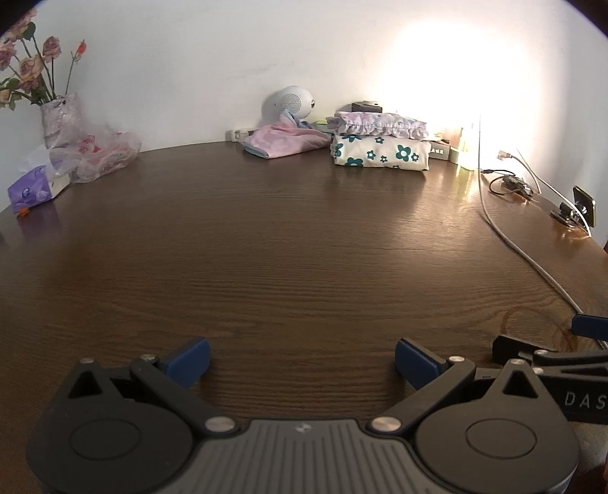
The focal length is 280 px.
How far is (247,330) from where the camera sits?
0.561ft

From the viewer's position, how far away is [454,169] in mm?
482

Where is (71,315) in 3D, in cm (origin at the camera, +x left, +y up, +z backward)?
(19.0, -3.3, -17.0)

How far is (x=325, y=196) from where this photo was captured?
333 mm

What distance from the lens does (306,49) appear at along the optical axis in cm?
48.8

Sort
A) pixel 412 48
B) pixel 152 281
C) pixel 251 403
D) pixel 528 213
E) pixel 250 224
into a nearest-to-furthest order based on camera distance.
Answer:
pixel 251 403 → pixel 152 281 → pixel 250 224 → pixel 528 213 → pixel 412 48

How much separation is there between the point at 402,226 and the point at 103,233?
1.114ft

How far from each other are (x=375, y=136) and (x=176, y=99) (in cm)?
50.9

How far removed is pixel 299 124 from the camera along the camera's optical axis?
1.768 ft

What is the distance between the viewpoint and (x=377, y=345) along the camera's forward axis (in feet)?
0.532

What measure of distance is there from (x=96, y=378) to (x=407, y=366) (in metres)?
0.133

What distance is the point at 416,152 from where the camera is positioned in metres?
0.404

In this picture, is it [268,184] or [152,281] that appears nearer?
[152,281]

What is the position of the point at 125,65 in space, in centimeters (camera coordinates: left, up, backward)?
(46.9, 54.9, -47.3)

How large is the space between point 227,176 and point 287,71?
0.347 m

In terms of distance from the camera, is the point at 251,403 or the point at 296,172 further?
the point at 296,172

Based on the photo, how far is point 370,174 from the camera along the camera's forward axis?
40.4 cm

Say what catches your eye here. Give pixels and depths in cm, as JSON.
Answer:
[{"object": "dark brown wooden table", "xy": [285, 247], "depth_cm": 24.4}, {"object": "frilled lilac cloth", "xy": [380, 124], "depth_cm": 38.6}]
